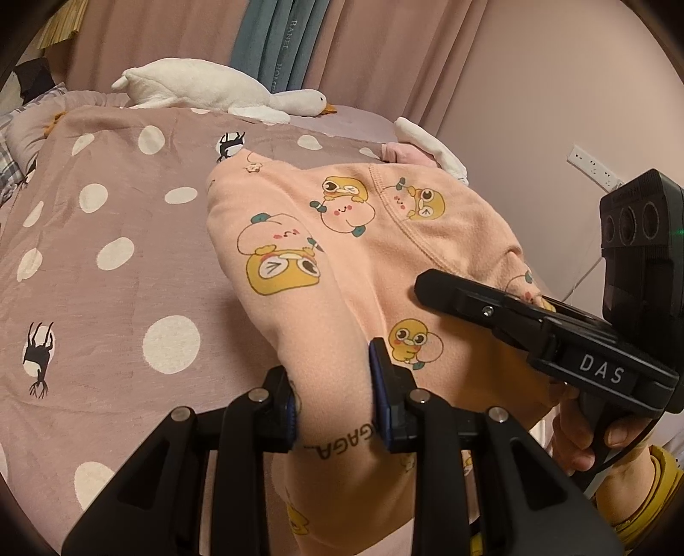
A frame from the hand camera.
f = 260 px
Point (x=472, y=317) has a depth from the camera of 11 cm.
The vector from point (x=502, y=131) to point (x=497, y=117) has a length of 10 cm.
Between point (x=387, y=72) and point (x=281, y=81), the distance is 59 cm.
